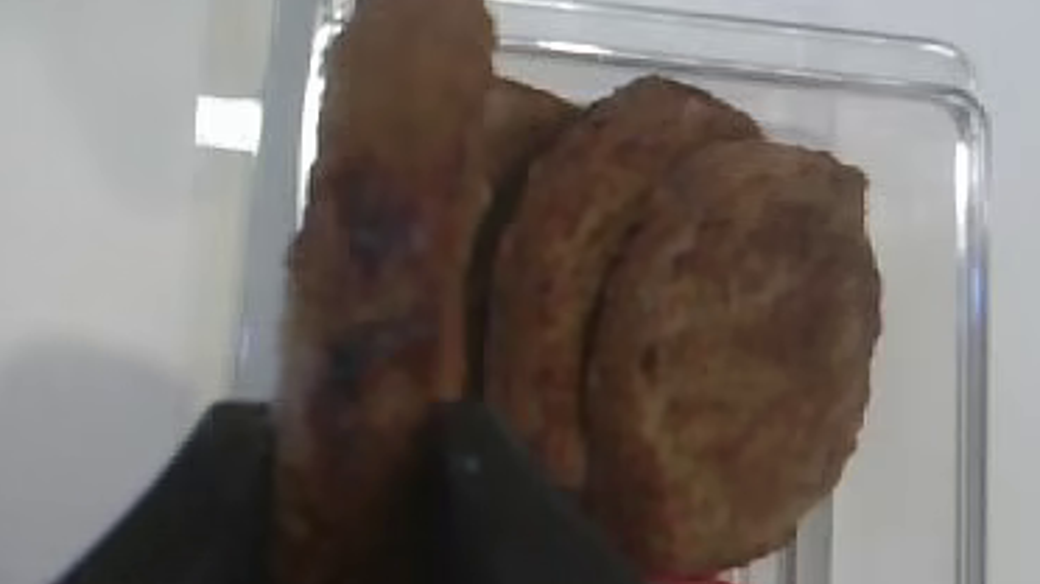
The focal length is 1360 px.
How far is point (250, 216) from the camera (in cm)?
30.0
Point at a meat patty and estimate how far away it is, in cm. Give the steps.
Pixel: (736, 317)
Endpoints: (696, 574), (768, 144)
Size in pixels = sqrt((768 - 696)^2 + (574 - 144)^2) = 436 px
Actual size ≈ 8.4 cm
Depth = focal length * actual size / size in pixels = 1360 * 8.4 / 436 = 26.2 cm
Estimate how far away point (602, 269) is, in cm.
24.7
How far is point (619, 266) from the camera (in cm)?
24.6
